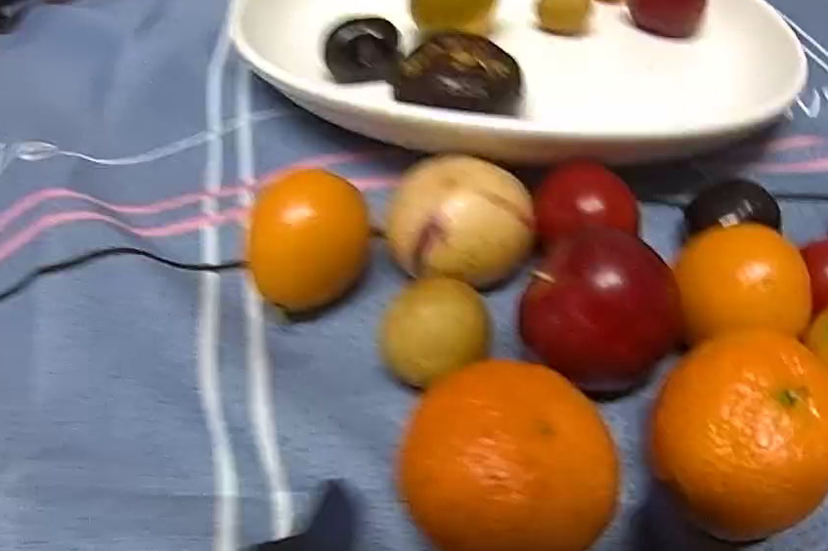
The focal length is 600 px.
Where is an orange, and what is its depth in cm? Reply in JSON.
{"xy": [507, 467], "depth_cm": 10.2}
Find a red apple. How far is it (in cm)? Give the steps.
Position in the image: (600, 304)
Edge pixels: (545, 253), (655, 363)
Size in pixels = √((655 − 545)² + (363 − 253)²) = 156 px
Physical size ≈ 3.6 cm
Depth = focal length × physical size / size in pixels = 600 × 3.6 / 156 = 13.8 cm
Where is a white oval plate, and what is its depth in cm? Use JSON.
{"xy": [617, 92], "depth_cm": 23.1}
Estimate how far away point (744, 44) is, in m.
0.255
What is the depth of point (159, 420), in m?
0.137
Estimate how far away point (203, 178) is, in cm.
19.3
